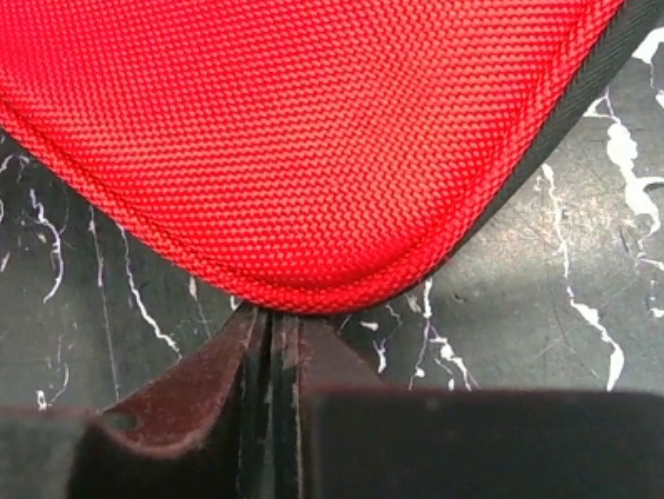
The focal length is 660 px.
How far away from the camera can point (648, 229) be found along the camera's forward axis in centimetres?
20.0

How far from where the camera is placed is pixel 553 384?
20.0 cm

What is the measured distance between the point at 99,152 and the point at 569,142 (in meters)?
0.143

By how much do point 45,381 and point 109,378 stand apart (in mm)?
23

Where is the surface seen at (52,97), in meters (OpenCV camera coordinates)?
(-0.057, -0.031, 0.131)

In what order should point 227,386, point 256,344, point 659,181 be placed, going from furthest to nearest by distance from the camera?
point 659,181 > point 256,344 > point 227,386

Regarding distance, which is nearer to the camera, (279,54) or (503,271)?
(279,54)

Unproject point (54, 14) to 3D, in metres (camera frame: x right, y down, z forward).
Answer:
(-0.058, -0.049, 0.133)

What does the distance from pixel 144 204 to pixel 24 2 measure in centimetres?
5.3

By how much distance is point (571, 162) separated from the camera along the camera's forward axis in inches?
8.03

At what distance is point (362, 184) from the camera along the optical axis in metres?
0.121

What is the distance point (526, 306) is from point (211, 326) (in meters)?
0.120

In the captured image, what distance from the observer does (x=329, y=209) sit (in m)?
0.121

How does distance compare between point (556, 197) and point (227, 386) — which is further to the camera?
point (556, 197)

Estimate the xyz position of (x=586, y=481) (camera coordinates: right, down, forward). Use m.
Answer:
(0.012, 0.011, 0.032)

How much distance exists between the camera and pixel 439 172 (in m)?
0.120

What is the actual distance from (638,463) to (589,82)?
11.4 cm

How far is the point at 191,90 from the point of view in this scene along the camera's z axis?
0.127 m

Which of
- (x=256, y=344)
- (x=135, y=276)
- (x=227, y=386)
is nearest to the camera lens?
(x=227, y=386)

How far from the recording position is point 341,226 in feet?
0.397

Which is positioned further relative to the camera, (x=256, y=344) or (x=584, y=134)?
(x=584, y=134)

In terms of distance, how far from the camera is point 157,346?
21.8 cm

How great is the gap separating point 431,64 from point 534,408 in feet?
0.318
